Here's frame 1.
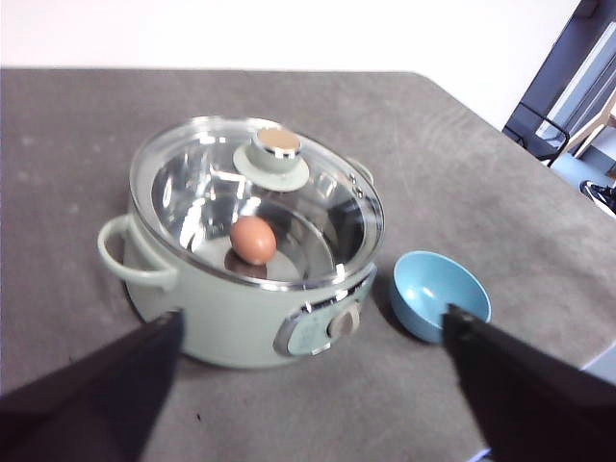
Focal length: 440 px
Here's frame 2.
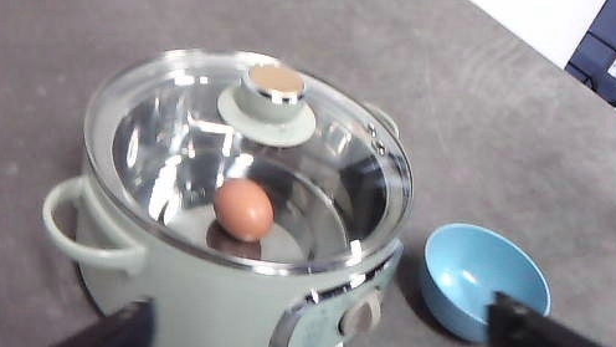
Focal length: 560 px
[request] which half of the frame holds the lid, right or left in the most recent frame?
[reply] left
